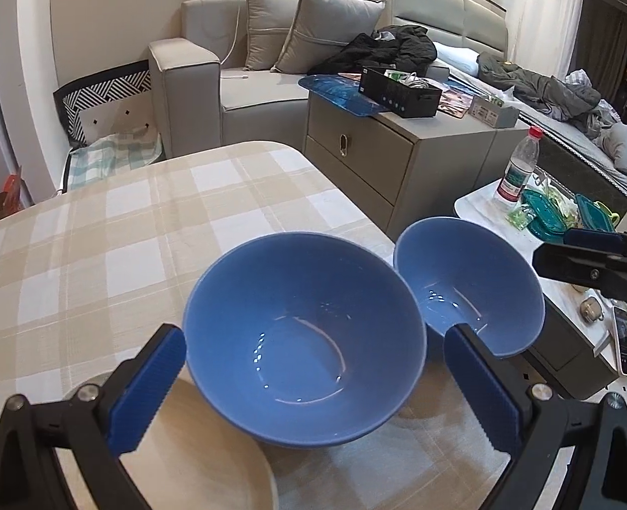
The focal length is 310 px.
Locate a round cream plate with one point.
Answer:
(207, 496)

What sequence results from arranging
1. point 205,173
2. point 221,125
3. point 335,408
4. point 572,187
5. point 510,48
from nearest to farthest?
1. point 335,408
2. point 205,173
3. point 221,125
4. point 572,187
5. point 510,48

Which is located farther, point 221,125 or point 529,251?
point 221,125

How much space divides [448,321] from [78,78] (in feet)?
5.822

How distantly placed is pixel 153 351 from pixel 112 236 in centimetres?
35.2

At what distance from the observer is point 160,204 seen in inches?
16.11

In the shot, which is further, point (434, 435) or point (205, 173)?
point (205, 173)

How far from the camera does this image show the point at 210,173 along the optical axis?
18.64 inches

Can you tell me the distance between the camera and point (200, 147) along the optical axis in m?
0.952

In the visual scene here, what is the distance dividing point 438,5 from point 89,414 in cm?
257.3

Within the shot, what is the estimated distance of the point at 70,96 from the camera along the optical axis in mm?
1021

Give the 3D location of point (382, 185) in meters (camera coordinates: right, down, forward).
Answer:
(0.163, -0.163, 0.707)

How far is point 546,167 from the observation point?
1.143m

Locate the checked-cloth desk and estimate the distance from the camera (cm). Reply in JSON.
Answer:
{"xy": [117, 224], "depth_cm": 37.2}

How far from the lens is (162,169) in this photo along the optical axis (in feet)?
1.544

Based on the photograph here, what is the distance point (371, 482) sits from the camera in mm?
204

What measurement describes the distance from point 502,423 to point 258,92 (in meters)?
1.192

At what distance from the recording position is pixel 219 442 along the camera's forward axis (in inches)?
8.08

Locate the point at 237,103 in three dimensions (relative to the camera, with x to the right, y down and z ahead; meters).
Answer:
(-0.260, -0.512, 0.939)
